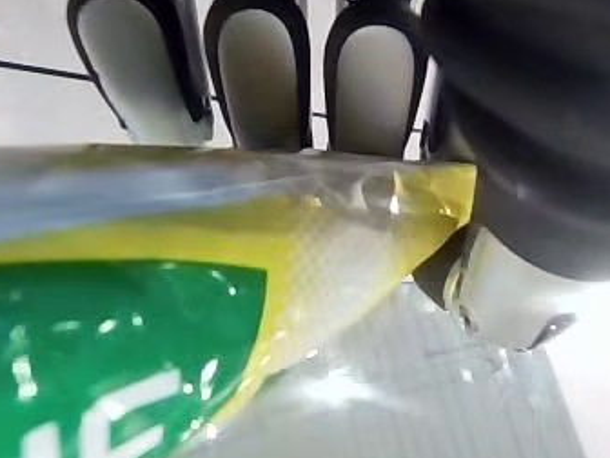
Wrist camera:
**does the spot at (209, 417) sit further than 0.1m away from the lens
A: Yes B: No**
B: No

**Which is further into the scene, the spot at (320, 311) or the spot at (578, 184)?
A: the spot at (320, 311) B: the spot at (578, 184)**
A: the spot at (320, 311)

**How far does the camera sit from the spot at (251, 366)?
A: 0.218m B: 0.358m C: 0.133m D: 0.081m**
D: 0.081m

